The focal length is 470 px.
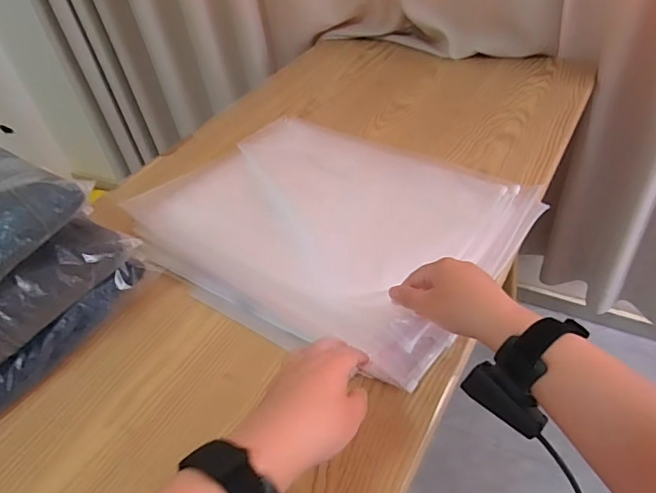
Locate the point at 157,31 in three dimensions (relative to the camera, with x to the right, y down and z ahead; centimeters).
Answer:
(-42.6, -53.5, 125.1)

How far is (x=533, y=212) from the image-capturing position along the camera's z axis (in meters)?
0.596

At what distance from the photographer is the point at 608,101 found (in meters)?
0.884

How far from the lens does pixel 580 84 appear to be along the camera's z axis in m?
0.864

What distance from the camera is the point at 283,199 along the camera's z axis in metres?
0.628

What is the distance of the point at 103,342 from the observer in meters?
0.510

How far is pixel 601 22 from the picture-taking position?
0.850 m

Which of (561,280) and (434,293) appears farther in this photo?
(561,280)

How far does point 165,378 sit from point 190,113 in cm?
102.8

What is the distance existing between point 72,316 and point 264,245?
8.75 inches

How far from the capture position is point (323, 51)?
3.645ft

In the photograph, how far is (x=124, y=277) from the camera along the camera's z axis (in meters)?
0.537

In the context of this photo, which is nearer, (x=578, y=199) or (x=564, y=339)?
(x=564, y=339)

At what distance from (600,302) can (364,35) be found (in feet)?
2.768

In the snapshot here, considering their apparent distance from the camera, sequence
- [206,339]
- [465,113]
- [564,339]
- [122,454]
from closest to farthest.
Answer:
1. [564,339]
2. [122,454]
3. [206,339]
4. [465,113]

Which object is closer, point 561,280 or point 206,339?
point 206,339

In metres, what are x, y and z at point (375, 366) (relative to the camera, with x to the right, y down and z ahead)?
(0.046, 0.115, 0.443)

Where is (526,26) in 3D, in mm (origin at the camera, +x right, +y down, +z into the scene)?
(377, -414, 925)

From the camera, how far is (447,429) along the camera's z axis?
43.30 inches

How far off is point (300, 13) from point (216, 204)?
68.1cm

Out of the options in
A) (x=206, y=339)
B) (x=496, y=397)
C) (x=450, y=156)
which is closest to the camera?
(x=496, y=397)

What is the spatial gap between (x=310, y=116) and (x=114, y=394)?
1.881ft

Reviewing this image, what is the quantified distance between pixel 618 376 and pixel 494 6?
2.645ft
